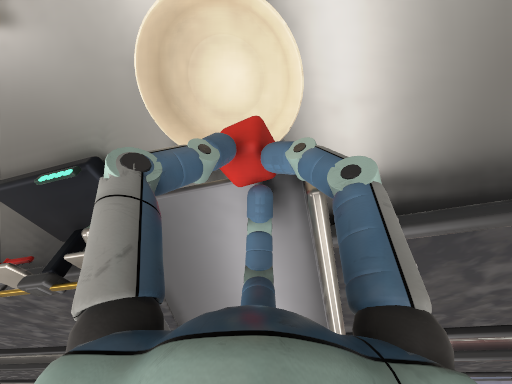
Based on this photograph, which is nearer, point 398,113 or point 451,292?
point 398,113

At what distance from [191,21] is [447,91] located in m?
0.250

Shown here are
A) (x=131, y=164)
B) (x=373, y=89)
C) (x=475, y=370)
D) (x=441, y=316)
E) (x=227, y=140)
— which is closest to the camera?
(x=131, y=164)

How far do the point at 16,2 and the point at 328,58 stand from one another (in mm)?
267

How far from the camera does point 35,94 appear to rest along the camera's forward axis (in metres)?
0.223

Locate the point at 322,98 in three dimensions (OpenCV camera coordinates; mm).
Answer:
(69, -97, 219)

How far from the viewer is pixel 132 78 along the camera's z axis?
21.1 cm

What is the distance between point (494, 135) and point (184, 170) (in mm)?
346

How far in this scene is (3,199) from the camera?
11.64 inches

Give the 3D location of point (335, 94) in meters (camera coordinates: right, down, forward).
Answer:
(0.082, -0.100, 0.216)

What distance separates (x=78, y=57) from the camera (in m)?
0.199

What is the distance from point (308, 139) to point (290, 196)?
67 millimetres

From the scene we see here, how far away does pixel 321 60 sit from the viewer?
197 millimetres

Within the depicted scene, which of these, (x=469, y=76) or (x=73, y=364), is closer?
(x=73, y=364)

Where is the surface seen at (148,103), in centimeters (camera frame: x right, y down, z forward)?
(-9.3, -7.7, 18.3)

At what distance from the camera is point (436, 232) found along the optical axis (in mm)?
257

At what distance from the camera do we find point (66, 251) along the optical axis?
0.996 ft

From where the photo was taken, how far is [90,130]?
0.250 metres

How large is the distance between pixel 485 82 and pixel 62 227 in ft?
1.879

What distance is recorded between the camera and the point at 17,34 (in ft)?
0.618

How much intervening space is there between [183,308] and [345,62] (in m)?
0.296

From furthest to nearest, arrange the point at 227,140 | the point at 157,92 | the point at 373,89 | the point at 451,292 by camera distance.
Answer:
1. the point at 451,292
2. the point at 373,89
3. the point at 157,92
4. the point at 227,140

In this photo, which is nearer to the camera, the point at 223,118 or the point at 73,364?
the point at 73,364
